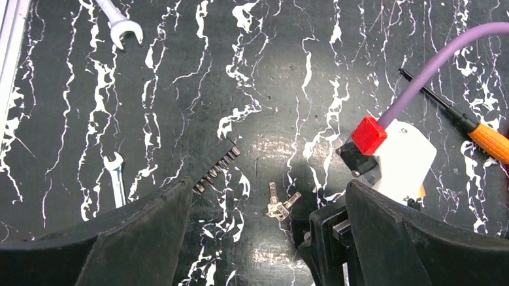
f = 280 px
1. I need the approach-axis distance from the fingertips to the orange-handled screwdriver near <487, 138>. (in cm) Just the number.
15.8
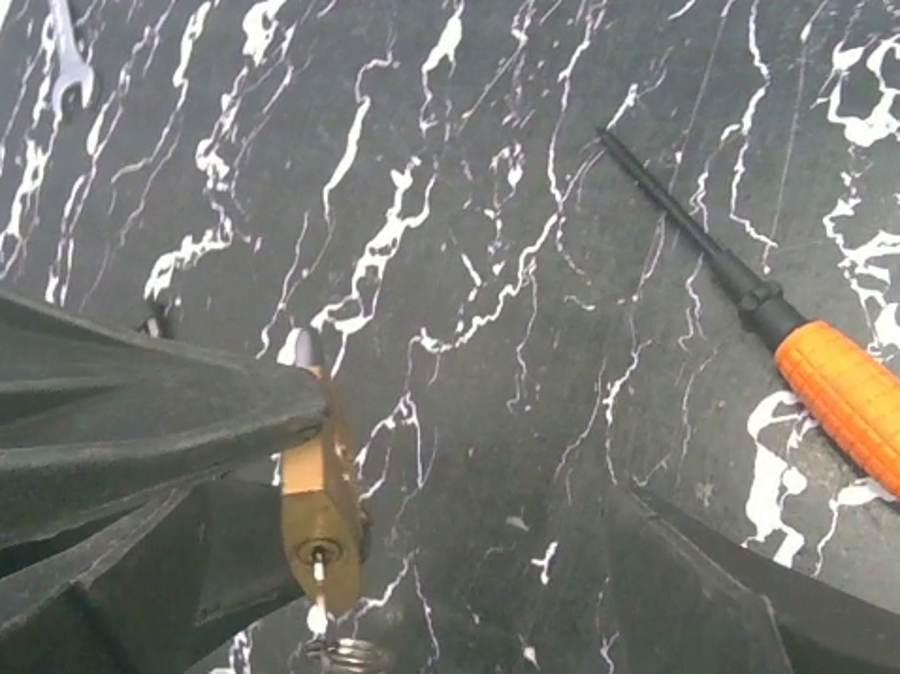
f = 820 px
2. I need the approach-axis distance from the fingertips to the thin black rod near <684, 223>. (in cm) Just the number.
16.1
